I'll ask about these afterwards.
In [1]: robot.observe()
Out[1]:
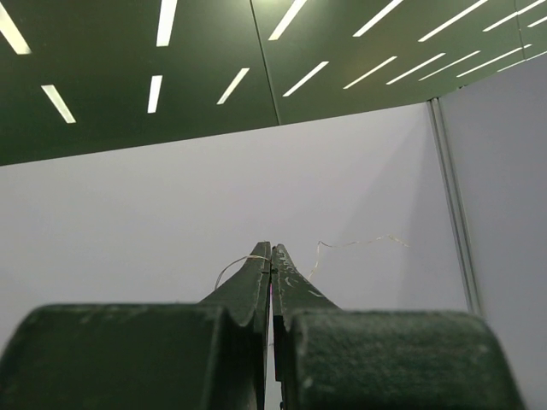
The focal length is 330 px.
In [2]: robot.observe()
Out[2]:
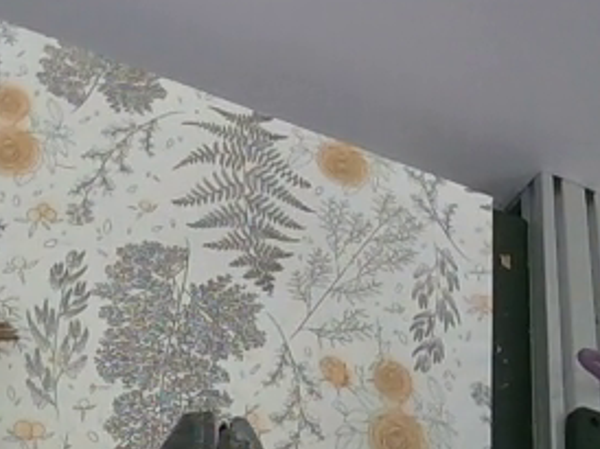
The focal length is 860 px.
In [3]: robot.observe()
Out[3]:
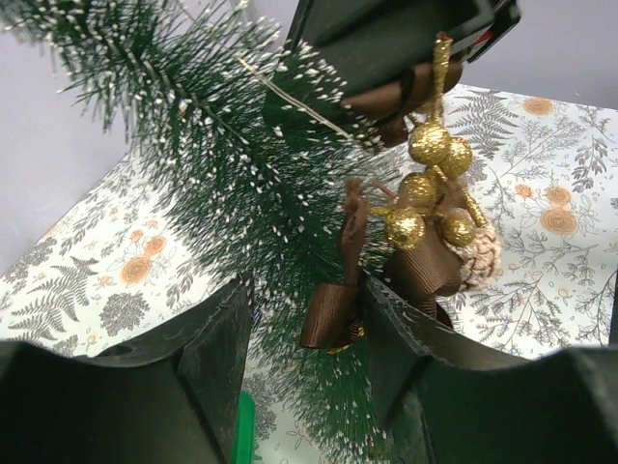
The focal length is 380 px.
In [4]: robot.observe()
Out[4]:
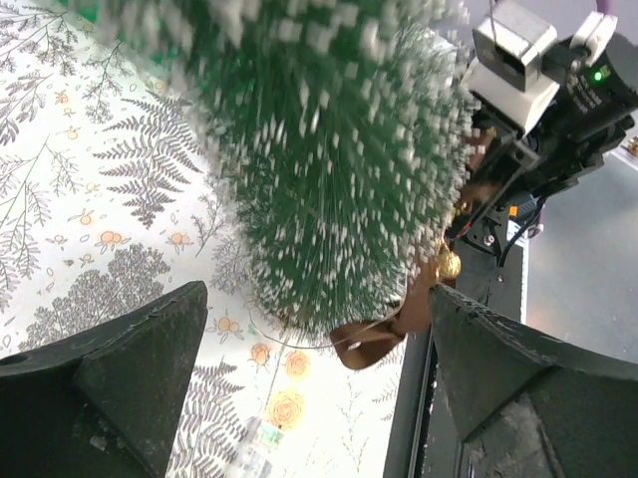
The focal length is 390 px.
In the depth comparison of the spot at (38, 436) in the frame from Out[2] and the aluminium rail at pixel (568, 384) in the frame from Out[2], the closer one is the spot at (38, 436) in the frame from Out[2].
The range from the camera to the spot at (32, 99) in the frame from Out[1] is 812 mm.
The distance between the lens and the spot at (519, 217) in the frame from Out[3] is 457 mm.
